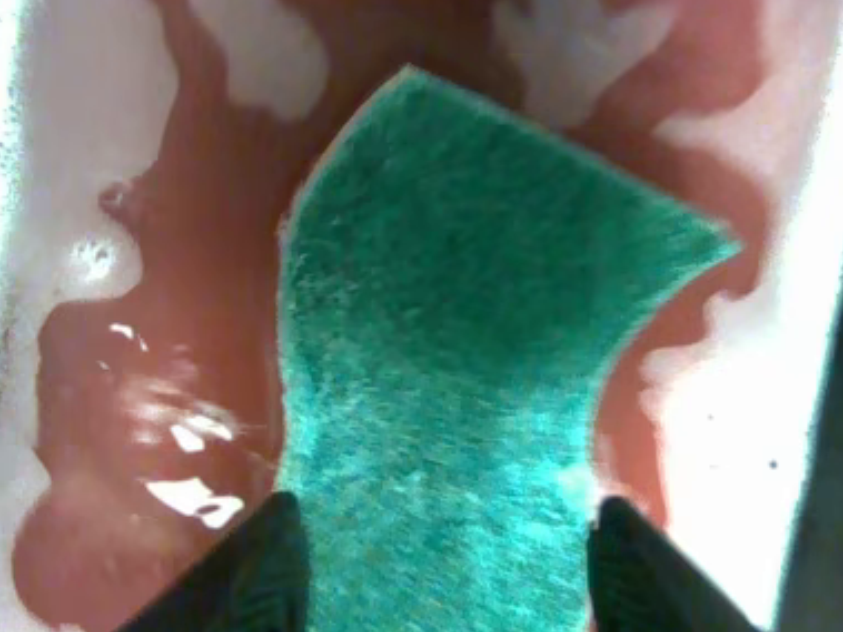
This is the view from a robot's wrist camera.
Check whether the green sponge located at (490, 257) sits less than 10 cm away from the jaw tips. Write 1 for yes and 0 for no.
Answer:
1
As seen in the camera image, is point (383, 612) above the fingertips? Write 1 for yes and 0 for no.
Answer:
0
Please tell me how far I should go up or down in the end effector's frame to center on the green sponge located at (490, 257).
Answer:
up 2.1 cm
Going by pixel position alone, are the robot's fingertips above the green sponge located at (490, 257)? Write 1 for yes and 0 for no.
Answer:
0
